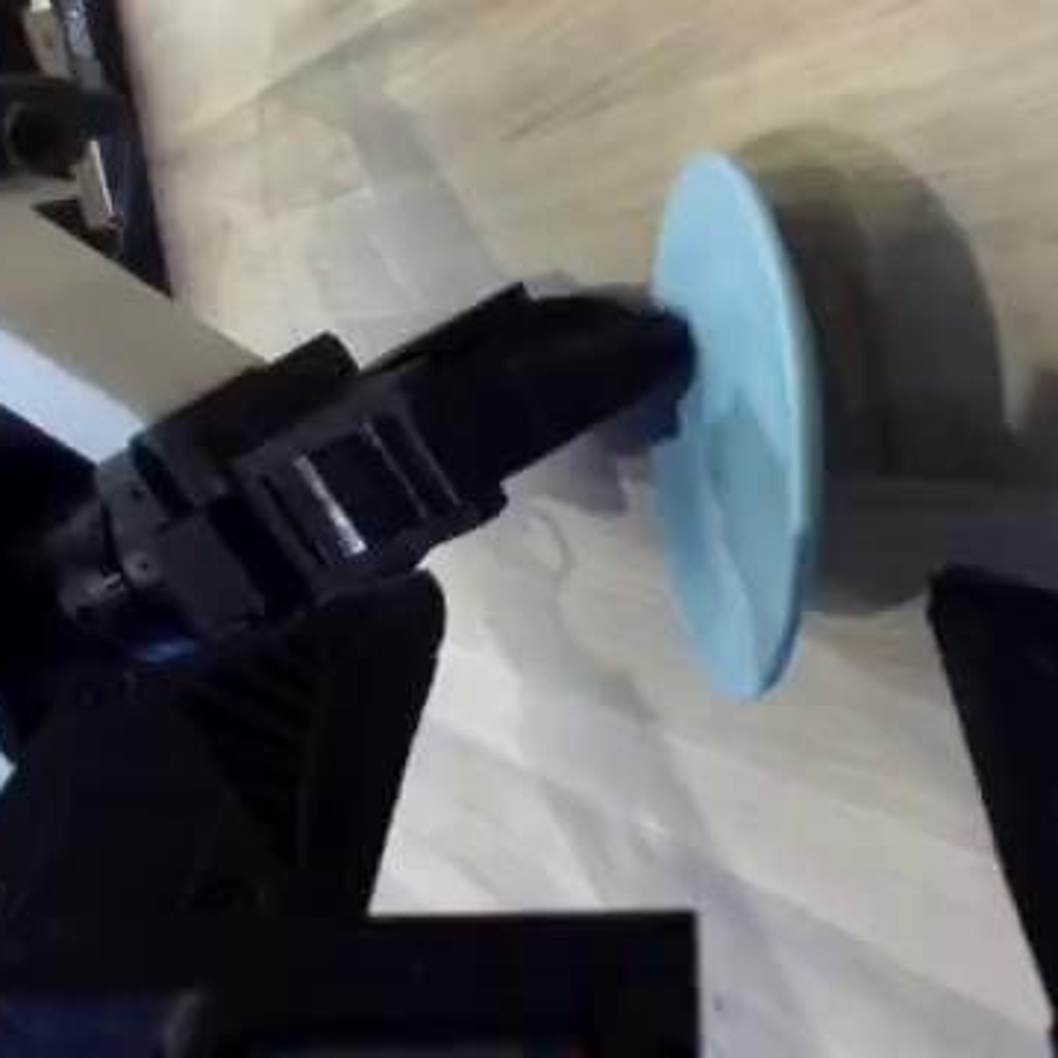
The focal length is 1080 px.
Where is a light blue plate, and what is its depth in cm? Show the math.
Pixel: (739, 459)
Opposite edges: (737, 166), (737, 695)
Size in the image = 695 − 166 = 529 px
Physical size ≈ 10.7 cm
Depth = focal length × physical size / size in the image = 1080 × 10.7 / 529 = 21.8 cm
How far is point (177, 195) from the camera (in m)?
0.533
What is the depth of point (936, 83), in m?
0.196
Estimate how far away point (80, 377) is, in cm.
26.0
